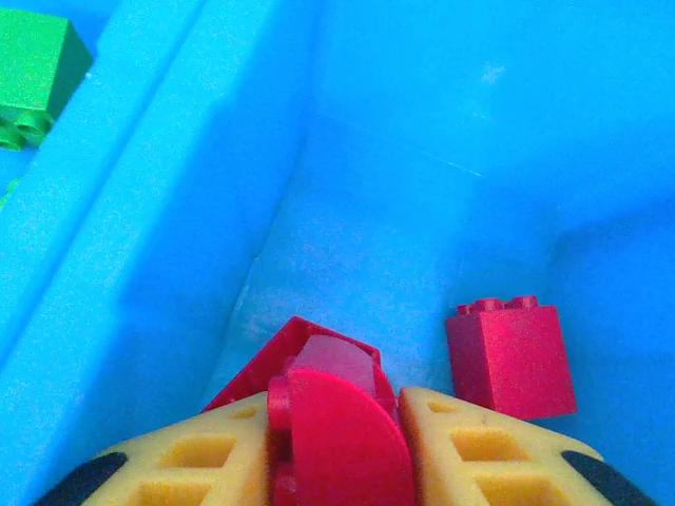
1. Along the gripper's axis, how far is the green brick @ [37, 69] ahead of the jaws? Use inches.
~3.4 in
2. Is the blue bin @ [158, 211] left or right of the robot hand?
left
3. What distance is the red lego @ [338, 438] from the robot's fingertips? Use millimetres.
~29 mm
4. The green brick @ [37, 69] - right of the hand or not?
no
